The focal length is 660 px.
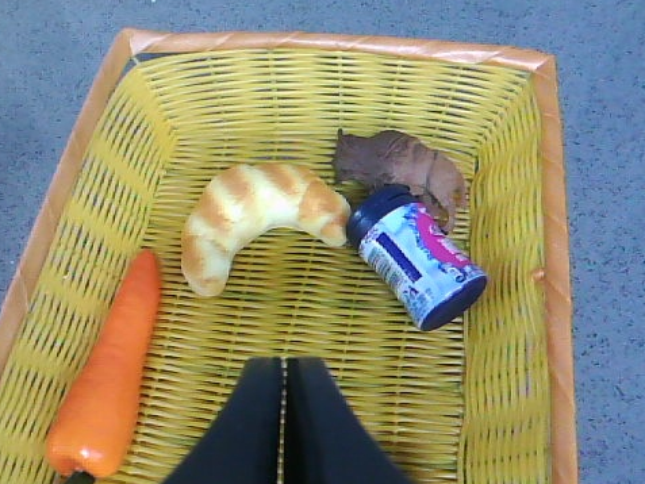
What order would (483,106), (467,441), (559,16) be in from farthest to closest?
(559,16)
(483,106)
(467,441)

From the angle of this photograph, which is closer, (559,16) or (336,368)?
(336,368)

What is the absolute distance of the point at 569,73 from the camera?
50.2 cm

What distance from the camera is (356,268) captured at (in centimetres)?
42.4

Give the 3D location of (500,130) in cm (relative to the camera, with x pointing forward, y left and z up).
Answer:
(44.1, -11.5, 7.2)

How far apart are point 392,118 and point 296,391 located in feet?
1.251

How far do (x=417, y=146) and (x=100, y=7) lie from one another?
31.1 centimetres

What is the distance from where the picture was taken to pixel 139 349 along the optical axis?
381mm

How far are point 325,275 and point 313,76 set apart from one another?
13.5 centimetres

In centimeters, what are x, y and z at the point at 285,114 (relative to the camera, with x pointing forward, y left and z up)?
(46.6, 2.6, 8.9)

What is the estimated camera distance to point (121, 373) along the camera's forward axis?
0.365 m

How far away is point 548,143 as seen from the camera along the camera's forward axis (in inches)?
15.74

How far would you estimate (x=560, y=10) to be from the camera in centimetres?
53.1

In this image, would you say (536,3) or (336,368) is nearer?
(336,368)

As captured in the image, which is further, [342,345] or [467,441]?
[342,345]

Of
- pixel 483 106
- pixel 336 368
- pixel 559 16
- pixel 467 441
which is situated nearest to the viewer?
pixel 467 441

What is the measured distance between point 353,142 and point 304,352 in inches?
5.63

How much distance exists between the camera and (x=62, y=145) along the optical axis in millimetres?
494

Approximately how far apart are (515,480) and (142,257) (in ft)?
0.821

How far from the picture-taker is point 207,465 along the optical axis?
0.078 m

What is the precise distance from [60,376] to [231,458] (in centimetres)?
32.4

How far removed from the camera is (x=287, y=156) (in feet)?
1.529

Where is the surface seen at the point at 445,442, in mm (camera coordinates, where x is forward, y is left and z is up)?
(373, -67, -111)
